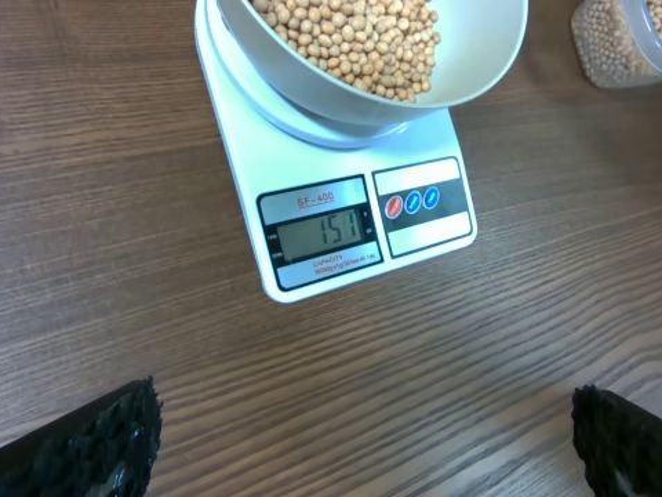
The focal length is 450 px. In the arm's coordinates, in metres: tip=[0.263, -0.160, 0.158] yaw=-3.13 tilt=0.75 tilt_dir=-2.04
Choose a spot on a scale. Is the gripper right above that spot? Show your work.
Scale: at (356, 195)
Going straight down, the gripper lands at: (253, 362)
Error right in the picture: about 0.052 m
Error up in the picture: about 0.097 m
Picture right, in the arm's axes = (cos(yaw), sin(yaw)) = (cos(-3.13), sin(-3.13)) = (-1.000, -0.012)
Picture up, in the arm's axes = (-sin(yaw), cos(yaw)) = (0.012, -1.000)
Move = error right * picture right + error up * picture up = 0.052 * (-1.000, -0.012) + 0.097 * (0.012, -1.000) = (-0.051, -0.098) m
Target = tip + move = (0.263, -0.160) + (-0.051, -0.098) = (0.212, -0.258) m
Distance to move = sqrt((-0.051)^2 + (-0.098)^2) = 0.110 m
Lined up (within 0.02 m)? 0.110 >= 0.02, so no
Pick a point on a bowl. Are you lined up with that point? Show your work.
Bowl: at (482, 26)
Going straight down, the gripper lands at: (253, 362)
Error right in the picture: about 0.106 m
Error up in the picture: about 0.191 m
Picture right, in the arm's axes = (cos(yaw), sin(yaw)) = (cos(-3.13), sin(-3.13)) = (-1.000, -0.012)
Picture up, in the arm's axes = (-sin(yaw), cos(yaw)) = (0.012, -1.000)
Move = error right * picture right + error up * picture up = 0.106 * (-1.000, -0.012) + 0.191 * (0.012, -1.000) = (-0.104, -0.192) m
Target = tip + move = (0.263, -0.160) + (-0.104, -0.192) = (0.159, -0.352) m
Distance to move = sqrt((-0.104)^2 + (-0.192)^2) = 0.218 m
Lined up (within 0.02 m)? 0.218 >= 0.02, so no
